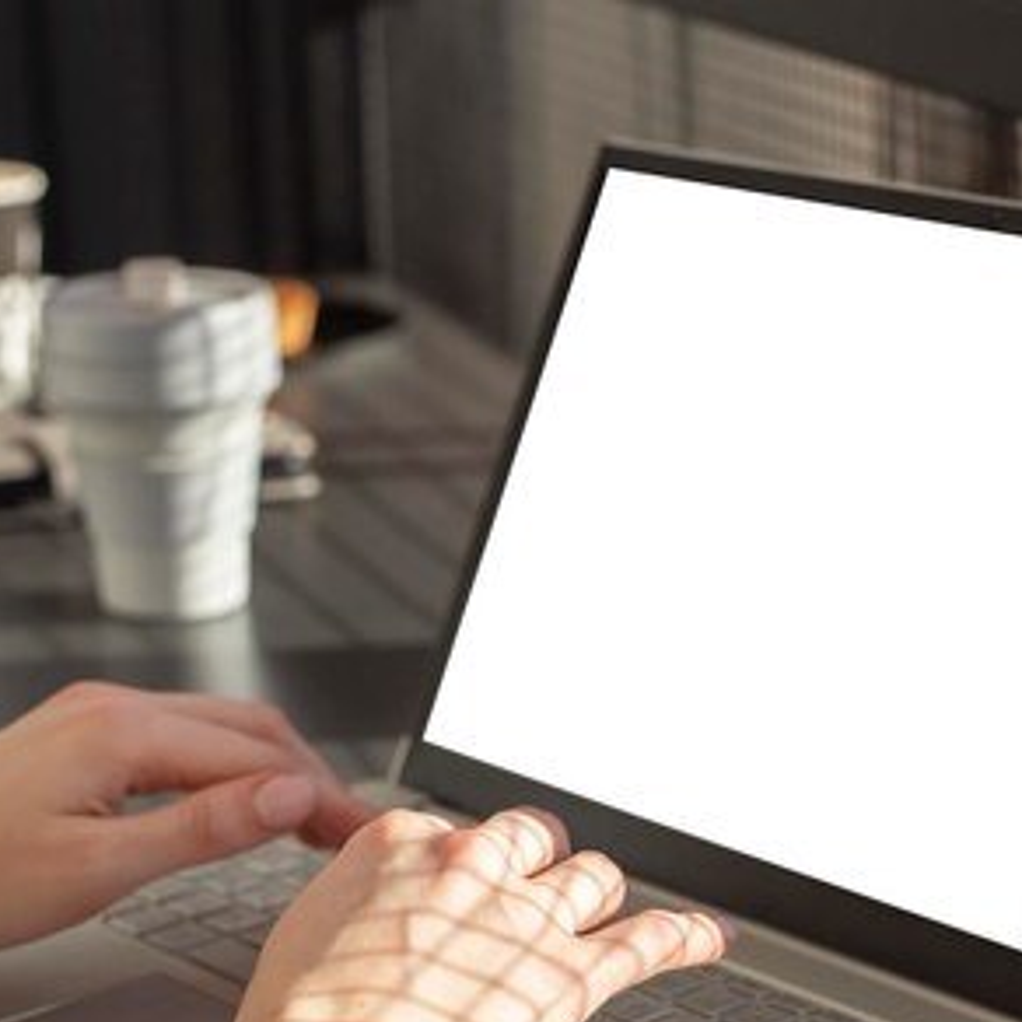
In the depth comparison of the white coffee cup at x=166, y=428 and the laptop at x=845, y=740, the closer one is the laptop.
